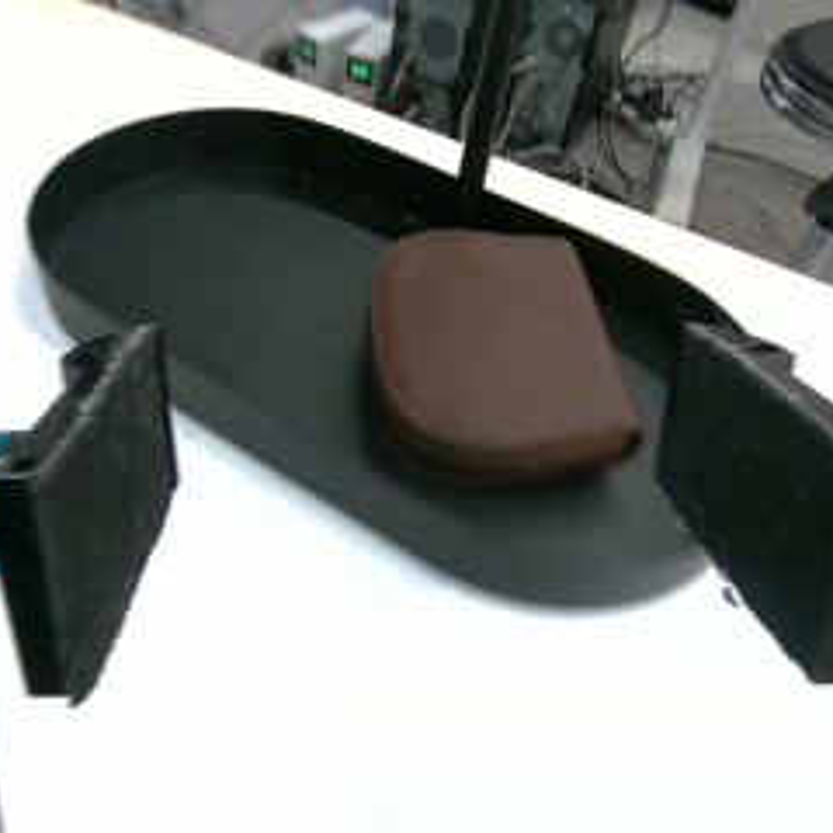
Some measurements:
Let me know whether the pouch exceeds 0.1 metres in width.
=> nope
For my depth test, please say which of the pouch and the tray is the farther object.
=> the tray
